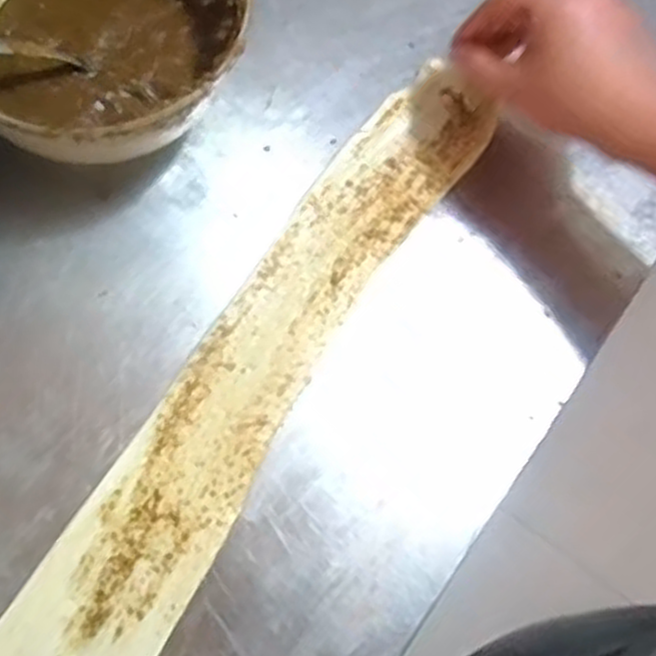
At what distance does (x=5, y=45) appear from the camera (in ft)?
1.389

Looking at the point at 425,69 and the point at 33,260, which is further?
the point at 425,69

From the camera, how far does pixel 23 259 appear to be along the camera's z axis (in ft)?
1.473

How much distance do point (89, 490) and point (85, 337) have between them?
0.284 ft

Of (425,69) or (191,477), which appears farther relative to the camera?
(425,69)

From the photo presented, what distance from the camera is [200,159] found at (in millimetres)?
490

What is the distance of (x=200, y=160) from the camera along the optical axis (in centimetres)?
49.0

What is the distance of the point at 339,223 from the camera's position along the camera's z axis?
19.23 inches

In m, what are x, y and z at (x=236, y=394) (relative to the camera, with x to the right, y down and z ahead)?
(-0.053, 0.037, 0.445)

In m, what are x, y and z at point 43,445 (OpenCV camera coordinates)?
(-0.155, 0.064, 0.415)

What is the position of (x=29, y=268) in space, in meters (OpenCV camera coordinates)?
(-0.176, -0.034, 0.447)

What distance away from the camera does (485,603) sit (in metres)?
1.128

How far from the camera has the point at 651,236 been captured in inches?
20.74

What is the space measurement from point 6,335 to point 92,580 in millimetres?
143

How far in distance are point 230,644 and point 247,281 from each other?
0.647 feet

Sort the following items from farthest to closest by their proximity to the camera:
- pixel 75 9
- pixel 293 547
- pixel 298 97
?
pixel 298 97
pixel 75 9
pixel 293 547

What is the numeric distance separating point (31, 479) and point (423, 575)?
0.693 feet

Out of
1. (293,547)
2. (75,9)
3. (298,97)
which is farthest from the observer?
(298,97)

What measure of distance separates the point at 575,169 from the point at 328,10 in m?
0.191

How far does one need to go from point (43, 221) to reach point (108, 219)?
3.9cm

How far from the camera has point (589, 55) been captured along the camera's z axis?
43.3 cm

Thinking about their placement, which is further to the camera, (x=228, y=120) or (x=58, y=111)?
(x=228, y=120)

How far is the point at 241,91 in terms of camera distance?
513 mm
